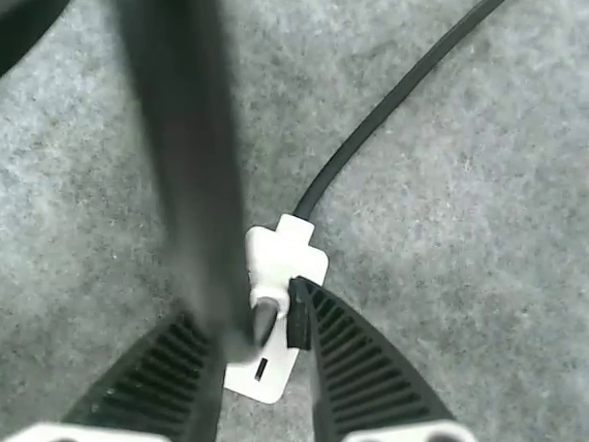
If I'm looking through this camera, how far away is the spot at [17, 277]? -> 6.3 in, roughly.
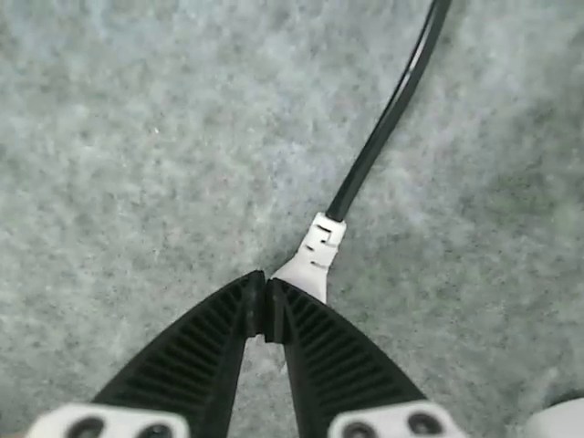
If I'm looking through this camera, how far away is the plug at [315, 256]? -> 4.9 in, roughly.
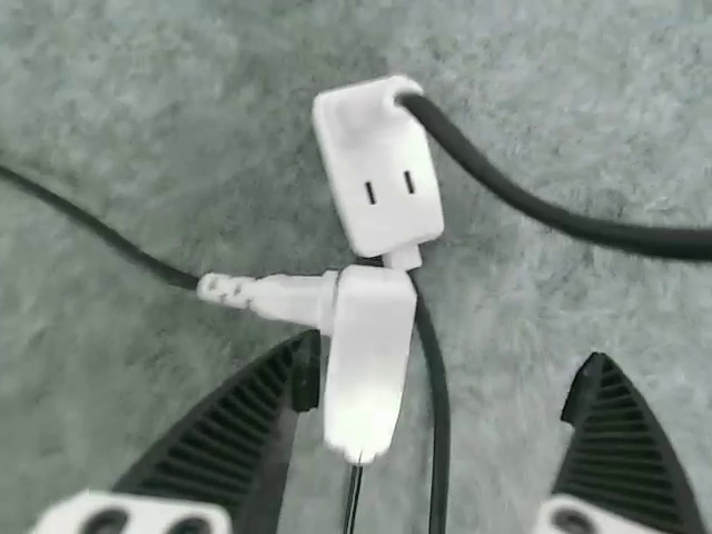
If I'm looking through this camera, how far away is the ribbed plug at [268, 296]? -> 5.8 in, roughly.
